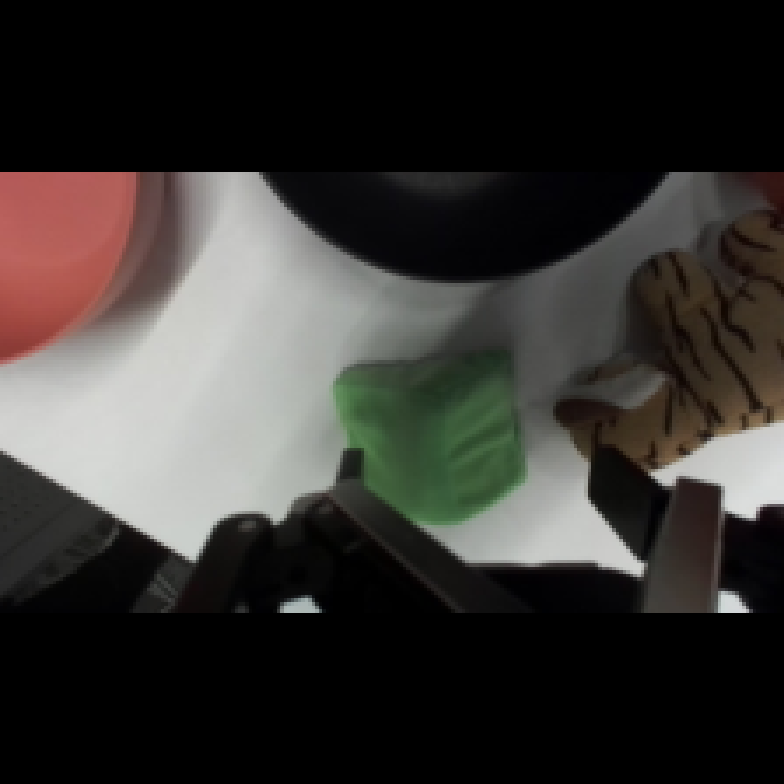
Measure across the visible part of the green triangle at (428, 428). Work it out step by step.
True size ~ 8.1 cm
Edge pixels: (420, 359), (441, 522)
Size in pixels = sqrt((441 - 420)**2 + (522 - 359)**2) = 164 px
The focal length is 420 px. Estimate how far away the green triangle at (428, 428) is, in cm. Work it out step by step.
Depth = focal length * true size / size in pixels = 420 * 8.1 / 164 = 20.7 cm
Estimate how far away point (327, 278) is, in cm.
22.0
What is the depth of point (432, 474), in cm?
19.8
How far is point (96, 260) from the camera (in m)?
0.21
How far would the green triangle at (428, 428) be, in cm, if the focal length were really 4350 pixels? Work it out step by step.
Depth = focal length * true size / size in pixels = 4350 * 8.1 / 164 = 214.8 cm
